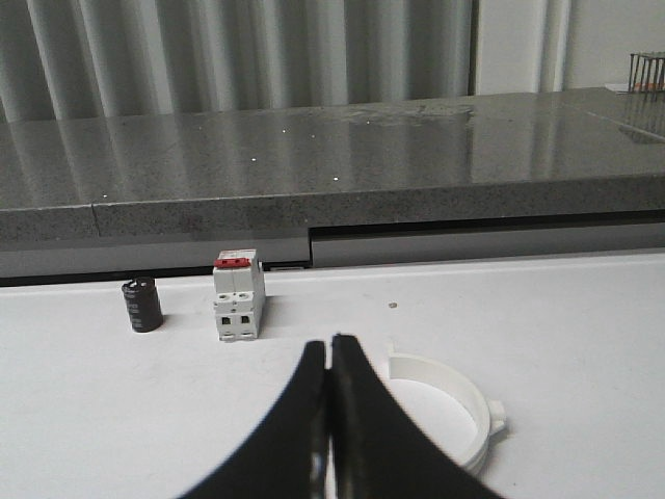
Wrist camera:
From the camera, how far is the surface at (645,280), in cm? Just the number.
53.7
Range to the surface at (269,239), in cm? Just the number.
58.9
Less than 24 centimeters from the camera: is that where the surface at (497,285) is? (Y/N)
N.
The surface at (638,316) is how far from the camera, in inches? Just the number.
18.8
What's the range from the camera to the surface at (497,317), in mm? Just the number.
489
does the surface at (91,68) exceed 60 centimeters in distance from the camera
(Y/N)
Y.
